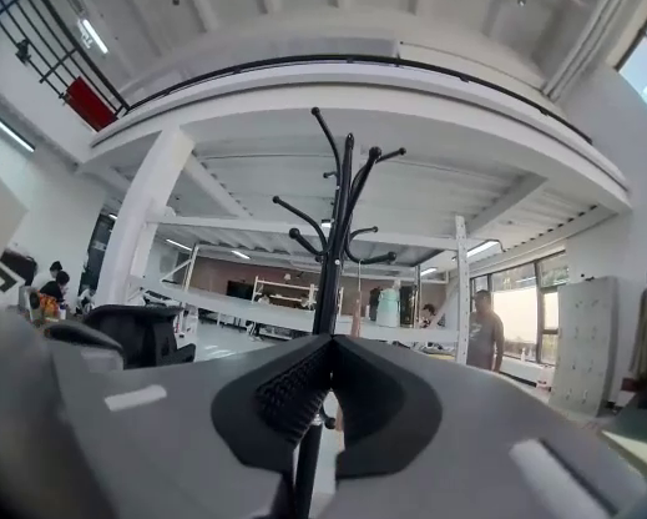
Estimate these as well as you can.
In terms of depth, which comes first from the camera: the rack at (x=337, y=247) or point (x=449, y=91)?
the rack at (x=337, y=247)

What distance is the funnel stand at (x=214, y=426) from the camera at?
not in frame

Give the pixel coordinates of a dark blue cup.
no dark blue cup in view

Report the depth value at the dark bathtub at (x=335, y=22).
dark bathtub not found

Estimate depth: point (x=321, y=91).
about 3.2 feet

